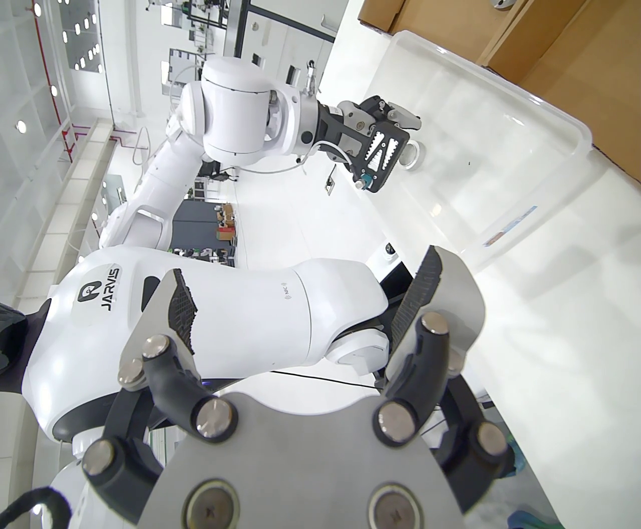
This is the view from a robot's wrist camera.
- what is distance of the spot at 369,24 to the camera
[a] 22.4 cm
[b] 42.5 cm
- [b] 42.5 cm
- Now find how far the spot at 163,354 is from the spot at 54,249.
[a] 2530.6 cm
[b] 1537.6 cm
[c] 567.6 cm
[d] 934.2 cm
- [c] 567.6 cm
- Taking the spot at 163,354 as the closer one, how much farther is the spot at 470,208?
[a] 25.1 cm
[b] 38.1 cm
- [a] 25.1 cm
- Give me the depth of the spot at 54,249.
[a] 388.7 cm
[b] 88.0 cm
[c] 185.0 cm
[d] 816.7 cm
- [a] 388.7 cm
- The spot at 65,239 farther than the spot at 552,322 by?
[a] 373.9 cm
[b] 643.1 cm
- [a] 373.9 cm
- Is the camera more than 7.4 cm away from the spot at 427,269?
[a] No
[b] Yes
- [b] Yes
